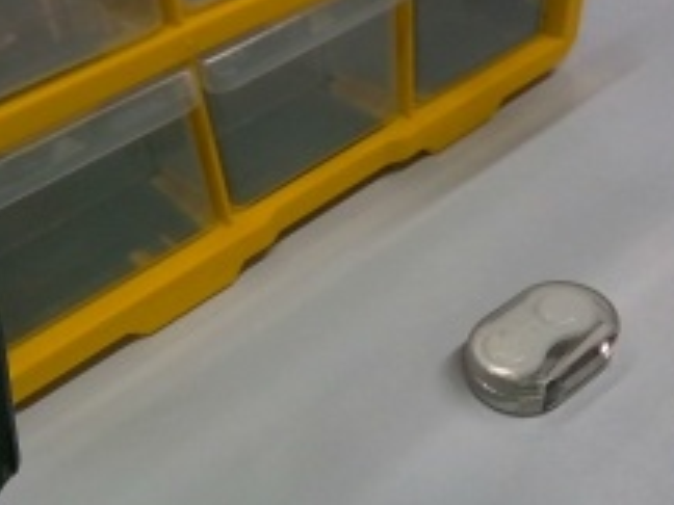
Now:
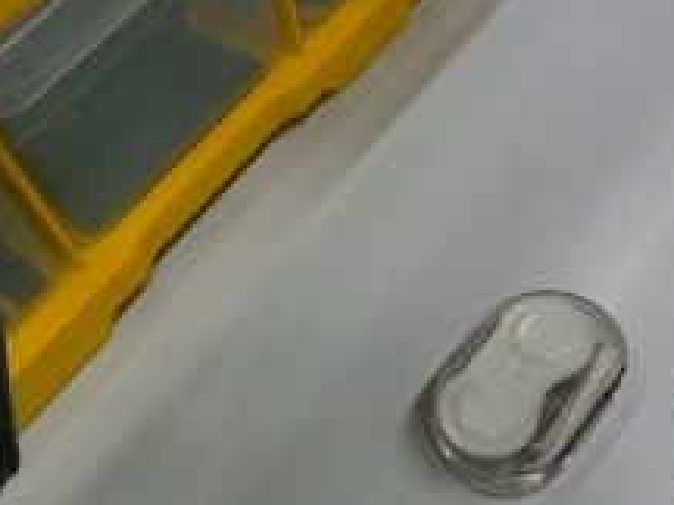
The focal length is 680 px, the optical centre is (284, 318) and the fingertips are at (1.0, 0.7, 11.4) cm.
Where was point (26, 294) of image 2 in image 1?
[182, 234]
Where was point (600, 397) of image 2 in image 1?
[591, 348]
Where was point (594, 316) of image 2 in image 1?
[599, 301]
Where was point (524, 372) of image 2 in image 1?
[539, 329]
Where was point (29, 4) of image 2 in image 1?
[250, 29]
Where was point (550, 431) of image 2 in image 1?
[553, 369]
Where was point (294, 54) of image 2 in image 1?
[406, 118]
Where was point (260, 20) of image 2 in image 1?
[385, 90]
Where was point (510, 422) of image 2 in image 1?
[522, 357]
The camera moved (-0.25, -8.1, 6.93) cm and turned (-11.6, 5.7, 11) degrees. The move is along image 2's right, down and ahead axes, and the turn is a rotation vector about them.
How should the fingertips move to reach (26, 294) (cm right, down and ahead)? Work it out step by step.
Match in image 1: (182, 234)
Lens distortion: small
Without the rotation = (182, 234) rotated by (11.6, -5.7, -11) degrees = (76, 116)
Disparity in y = 116 - 294 = -178 px
Pixels from centre = 116 - 318 = -202 px
Depth = (focal length * move down - pixels from centre * move ahead) / disparity = (680 * (-8.1) - (-202) * 6.93) / (-178) = (-5508 - (-1399.86)) / (-178) = -4108.14 / (-178) = 23.1 cm
Right of the camera = (x - centre x) * depth / focal length = (26 - 284) * 23.1 / 680 = -8.8 cm
Down from the camera = (y - centre y) * depth / focal length = (294 - 318) * 23.1 / 680 = -0.8 cm
From the fingertips = (right, down, depth) - fingertips = (-8.8, -0.8, 23.1) - (1.0, 0.7, 11.4) = (-9.8, -1.5, 11.7) cm
Between the fingers? no
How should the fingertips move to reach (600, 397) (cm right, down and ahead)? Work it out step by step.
Match in image 1: (591, 348)
Lens distortion: small
Without the rotation = (591, 348) rotated by (11.6, -5.7, -11) degrees = (505, 160)
Disparity in y = 160 - 397 = -237 px
Pixels from centre = 160 - 318 = -158 px
Depth = (focal length * move down - pixels from centre * move ahead) / disparity = (680 * (-8.1) - (-158) * 6.93) / (-237) = (-5508 - (-1094.94)) / (-237) = -4413.06 / (-237) = 18.6 cm
Right of the camera = (x - centre x) * depth / focal length = (600 - 284) * 18.6 / 680 = 8.6 cm
Down from the camera = (y - centre y) * depth / focal length = (397 - 318) * 18.6 / 680 = 2.2 cm
From the fingertips = (right, down, depth) - fingertips = (8.6, 2.2, 18.6) - (1.0, 0.7, 11.4) = (7.6, 1.5, 7.2) cm
Between the fingers? no
